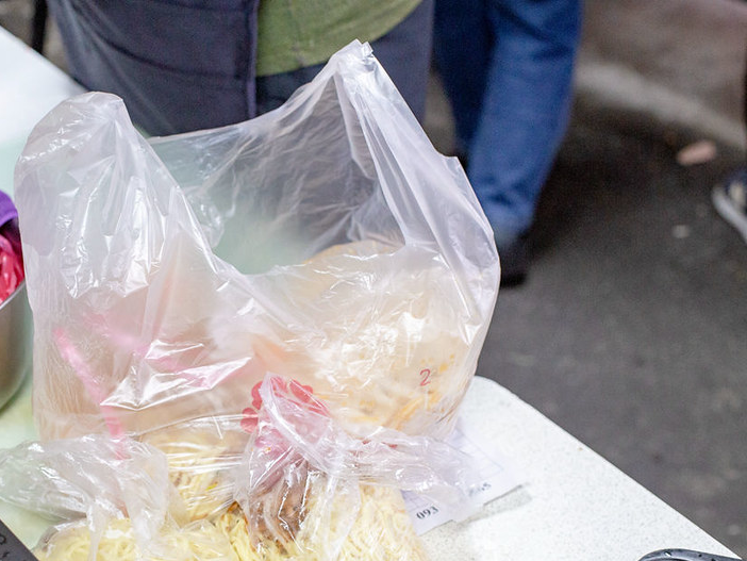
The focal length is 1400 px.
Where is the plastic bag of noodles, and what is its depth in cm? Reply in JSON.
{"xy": [132, 557], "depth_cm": 91.7}
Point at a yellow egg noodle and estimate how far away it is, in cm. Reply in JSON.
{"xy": [339, 560], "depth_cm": 93.2}
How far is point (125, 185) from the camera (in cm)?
95.3
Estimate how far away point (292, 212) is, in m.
1.145
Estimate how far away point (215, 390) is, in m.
0.978
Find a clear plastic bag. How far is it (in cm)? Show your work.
Location: (283, 269)
Edges: (28, 269), (495, 257)
Apparent size = sqrt((495 - 28)**2 + (269 - 257)**2) = 467 px
Actual size ~ 32.9 cm
Distance from the camera = focal length * actual size / apparent size = 1400 * 32.9 / 467 = 98.6 cm
